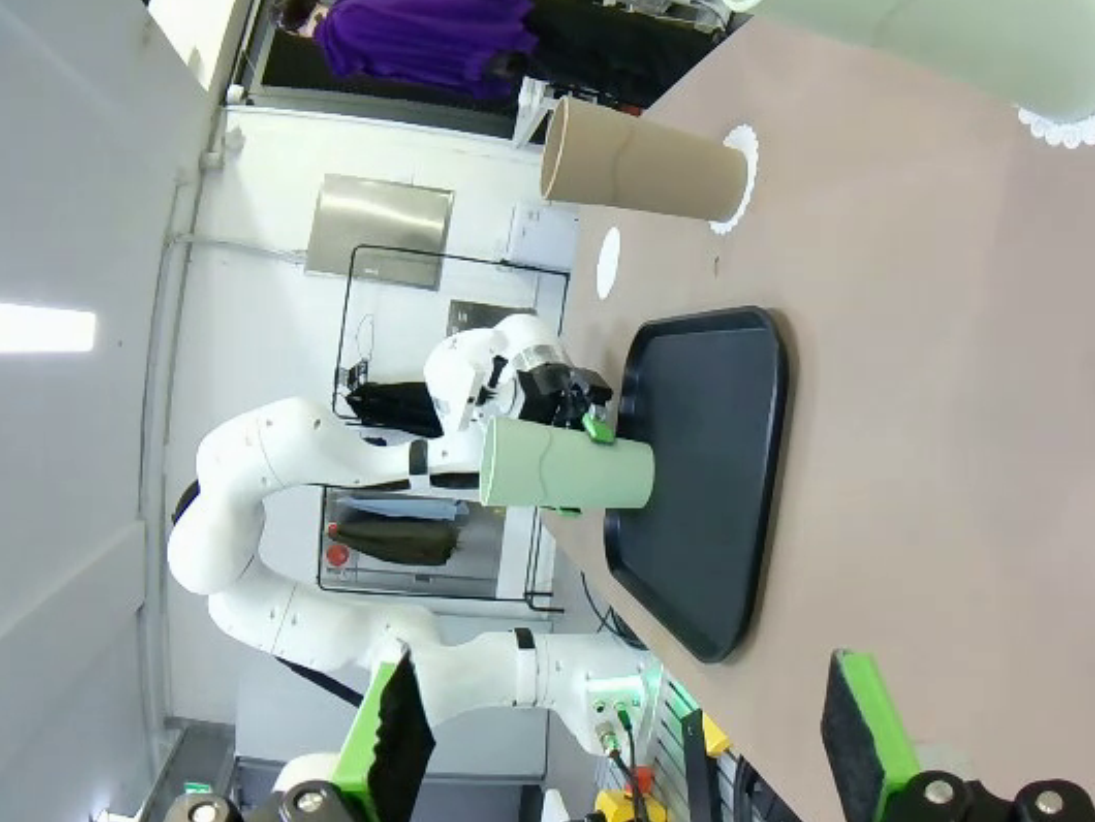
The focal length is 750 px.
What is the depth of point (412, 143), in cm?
400.4
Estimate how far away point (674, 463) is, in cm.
66.7
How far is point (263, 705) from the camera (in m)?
3.927
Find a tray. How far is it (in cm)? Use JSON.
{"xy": [703, 393], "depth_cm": 61.9}
